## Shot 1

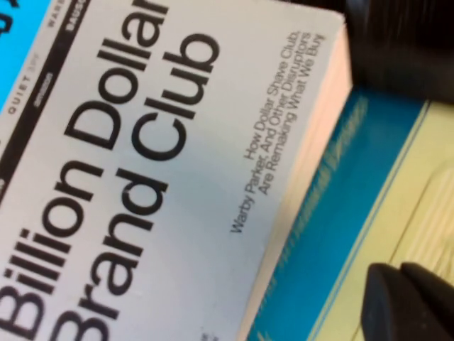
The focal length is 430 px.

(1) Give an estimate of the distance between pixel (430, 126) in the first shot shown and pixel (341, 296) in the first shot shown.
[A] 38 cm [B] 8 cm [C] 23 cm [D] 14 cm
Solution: [B]
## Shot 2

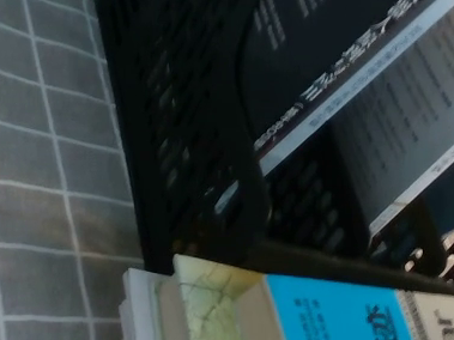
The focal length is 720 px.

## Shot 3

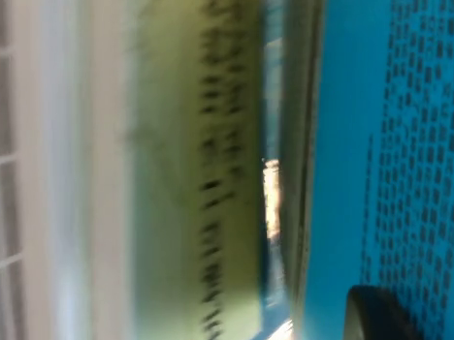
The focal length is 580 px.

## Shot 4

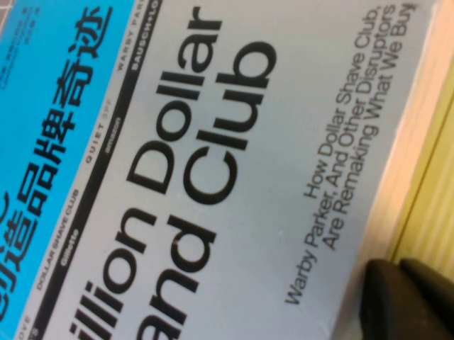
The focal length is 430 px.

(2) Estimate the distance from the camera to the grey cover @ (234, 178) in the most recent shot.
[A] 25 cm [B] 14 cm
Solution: [B]
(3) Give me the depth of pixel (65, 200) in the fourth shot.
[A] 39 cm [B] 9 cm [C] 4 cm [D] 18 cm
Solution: [D]
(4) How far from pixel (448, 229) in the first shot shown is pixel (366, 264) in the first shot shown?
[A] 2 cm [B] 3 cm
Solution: [B]
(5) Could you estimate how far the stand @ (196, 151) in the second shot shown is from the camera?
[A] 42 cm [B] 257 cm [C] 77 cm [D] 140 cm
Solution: [A]
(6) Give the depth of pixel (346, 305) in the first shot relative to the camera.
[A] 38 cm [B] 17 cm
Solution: [B]
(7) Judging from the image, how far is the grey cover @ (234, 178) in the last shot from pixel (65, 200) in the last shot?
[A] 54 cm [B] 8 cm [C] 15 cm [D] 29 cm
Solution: [B]
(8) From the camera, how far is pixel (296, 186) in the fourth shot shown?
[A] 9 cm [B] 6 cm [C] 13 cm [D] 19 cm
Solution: [C]
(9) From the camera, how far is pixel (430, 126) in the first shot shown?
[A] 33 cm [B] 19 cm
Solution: [B]
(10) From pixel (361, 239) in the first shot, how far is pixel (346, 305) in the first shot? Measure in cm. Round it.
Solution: 3 cm
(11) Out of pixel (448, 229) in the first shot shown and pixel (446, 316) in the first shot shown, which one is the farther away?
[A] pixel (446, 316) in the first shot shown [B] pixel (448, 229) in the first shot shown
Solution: [B]
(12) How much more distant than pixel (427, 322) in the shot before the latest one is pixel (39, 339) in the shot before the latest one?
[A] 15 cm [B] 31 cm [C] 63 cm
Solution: [A]
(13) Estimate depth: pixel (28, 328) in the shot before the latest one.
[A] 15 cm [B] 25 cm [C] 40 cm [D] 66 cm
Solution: [B]
